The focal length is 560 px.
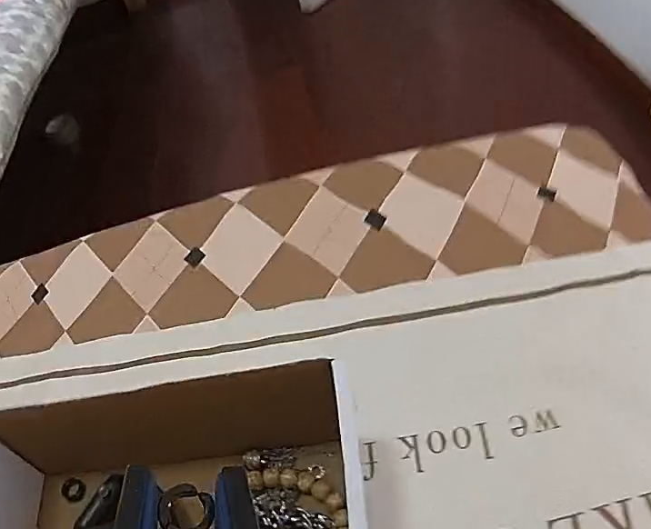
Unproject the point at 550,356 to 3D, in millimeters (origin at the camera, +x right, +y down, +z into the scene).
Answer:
(124, 45, 284)

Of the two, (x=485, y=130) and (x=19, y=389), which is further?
(x=485, y=130)

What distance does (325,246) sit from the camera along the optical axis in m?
0.36

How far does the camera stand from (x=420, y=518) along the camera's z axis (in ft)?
0.78

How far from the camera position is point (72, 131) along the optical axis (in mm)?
1388

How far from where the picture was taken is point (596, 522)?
22.3cm

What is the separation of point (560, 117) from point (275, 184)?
980 millimetres

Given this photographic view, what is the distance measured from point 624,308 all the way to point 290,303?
0.662ft

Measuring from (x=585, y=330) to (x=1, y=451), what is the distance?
1.053 feet

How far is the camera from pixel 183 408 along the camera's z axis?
0.23m

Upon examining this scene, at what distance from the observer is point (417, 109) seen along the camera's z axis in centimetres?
122.5

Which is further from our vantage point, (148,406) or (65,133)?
(65,133)

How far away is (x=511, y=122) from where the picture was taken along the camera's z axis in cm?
116.0

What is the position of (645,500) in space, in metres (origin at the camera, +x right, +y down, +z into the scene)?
(0.165, 0.104, 0.225)

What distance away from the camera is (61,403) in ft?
0.73

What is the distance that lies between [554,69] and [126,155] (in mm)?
1090
